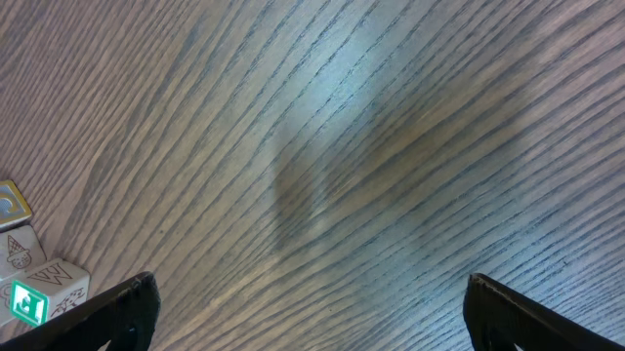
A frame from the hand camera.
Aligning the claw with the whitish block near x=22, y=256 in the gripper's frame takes 20.8cm to the left and 7.7cm down.
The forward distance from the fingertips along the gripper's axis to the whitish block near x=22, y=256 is 10.8cm.
